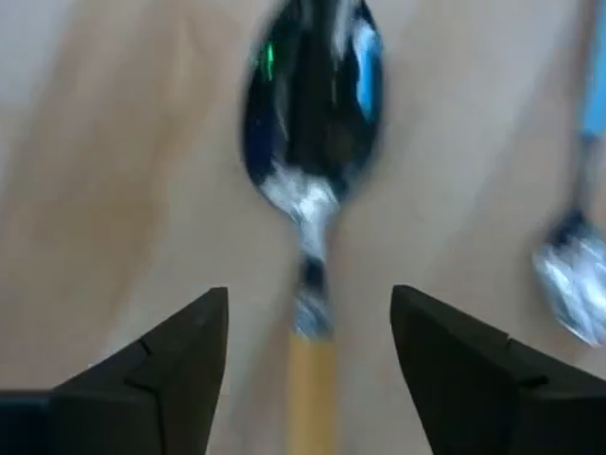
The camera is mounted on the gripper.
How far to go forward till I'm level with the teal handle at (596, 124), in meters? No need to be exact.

0.04 meters along the approach axis.

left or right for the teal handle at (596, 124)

Should be right.

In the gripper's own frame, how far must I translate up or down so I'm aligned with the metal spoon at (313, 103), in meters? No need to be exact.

Move the gripper 0.05 meters up.

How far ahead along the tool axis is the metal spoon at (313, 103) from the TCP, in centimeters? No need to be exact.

2 centimeters forward.

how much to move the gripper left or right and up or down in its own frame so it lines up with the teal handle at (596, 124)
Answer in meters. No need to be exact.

Shift 0.10 meters right and 0.04 meters up.

